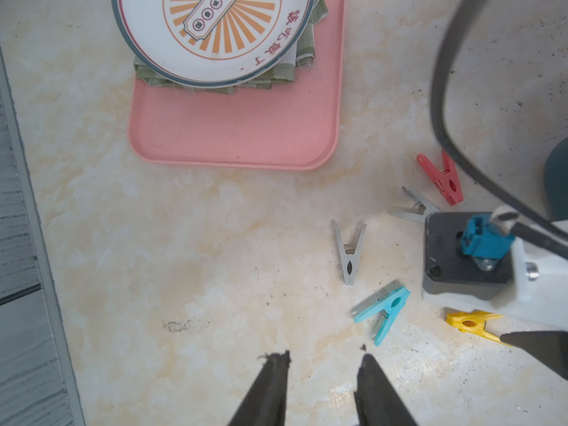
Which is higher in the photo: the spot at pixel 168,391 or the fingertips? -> The fingertips.
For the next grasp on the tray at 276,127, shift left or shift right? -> left
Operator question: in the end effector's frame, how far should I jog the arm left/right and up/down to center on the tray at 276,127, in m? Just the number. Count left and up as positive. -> 0.038, 0.060
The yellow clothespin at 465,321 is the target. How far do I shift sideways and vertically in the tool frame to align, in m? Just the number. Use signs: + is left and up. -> -0.136, -0.081
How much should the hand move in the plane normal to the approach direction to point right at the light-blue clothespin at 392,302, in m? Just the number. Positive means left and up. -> -0.071, -0.067
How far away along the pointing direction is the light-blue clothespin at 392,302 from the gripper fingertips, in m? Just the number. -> 0.099
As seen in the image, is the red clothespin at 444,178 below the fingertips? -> No.
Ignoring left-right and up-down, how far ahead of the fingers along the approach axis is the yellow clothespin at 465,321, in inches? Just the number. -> 3.6
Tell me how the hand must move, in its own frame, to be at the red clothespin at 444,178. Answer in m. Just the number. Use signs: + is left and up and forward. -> -0.122, 0.024, 0.153
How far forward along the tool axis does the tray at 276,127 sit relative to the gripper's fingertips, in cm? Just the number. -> 20.0
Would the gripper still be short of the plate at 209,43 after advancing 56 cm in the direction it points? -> No.
